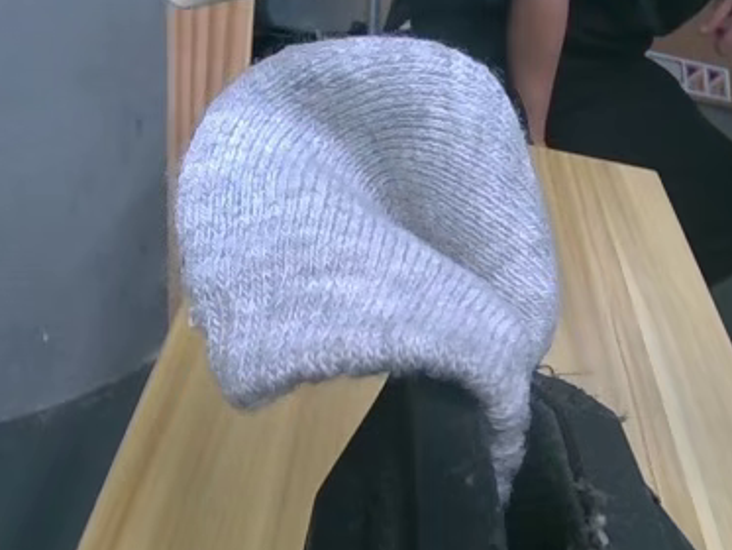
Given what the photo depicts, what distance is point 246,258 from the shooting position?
0.082 metres

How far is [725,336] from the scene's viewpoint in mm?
382

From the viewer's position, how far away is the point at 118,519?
0.938 ft

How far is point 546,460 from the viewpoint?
0.224 ft

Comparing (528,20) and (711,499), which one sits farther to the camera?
(528,20)

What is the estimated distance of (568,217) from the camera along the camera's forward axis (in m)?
0.444

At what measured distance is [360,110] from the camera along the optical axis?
95 millimetres

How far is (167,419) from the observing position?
32.3 centimetres

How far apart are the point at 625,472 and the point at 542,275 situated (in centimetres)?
3.1

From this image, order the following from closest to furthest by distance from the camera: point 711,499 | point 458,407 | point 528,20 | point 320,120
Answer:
point 458,407 → point 320,120 → point 711,499 → point 528,20

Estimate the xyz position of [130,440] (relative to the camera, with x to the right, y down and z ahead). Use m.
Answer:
(-0.095, 0.067, 0.314)

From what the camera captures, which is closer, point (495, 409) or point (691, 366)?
point (495, 409)

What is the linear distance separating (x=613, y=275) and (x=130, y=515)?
26.6cm

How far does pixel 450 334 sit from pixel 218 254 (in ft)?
0.087

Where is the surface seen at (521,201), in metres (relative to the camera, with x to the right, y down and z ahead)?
(0.019, -0.009, 0.096)

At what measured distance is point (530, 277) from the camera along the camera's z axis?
92 mm

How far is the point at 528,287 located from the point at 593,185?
0.403 metres

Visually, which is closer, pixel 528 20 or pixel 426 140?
pixel 426 140

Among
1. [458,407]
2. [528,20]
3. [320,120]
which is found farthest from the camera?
[528,20]

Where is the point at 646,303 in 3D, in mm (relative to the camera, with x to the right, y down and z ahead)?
(145, 15, 395)

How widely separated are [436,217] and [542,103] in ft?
2.934

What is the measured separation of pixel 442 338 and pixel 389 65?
0.128 feet

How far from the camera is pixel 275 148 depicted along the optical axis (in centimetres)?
9.1
